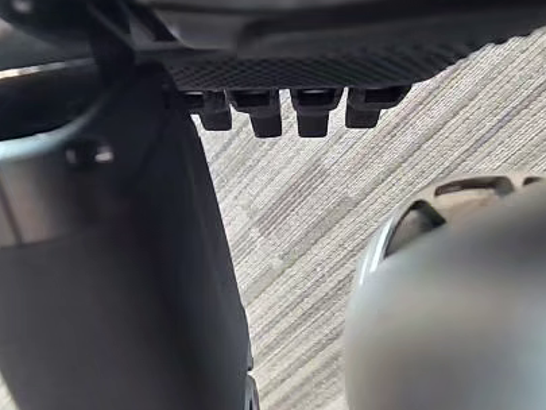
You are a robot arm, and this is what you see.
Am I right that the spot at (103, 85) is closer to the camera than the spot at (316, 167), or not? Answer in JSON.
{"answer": true}
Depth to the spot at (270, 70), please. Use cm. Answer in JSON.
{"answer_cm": 6.0}
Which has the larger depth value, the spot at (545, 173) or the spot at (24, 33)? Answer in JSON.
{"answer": "spot at (545, 173)"}
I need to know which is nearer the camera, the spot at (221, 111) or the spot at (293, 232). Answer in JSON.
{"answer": "spot at (221, 111)"}
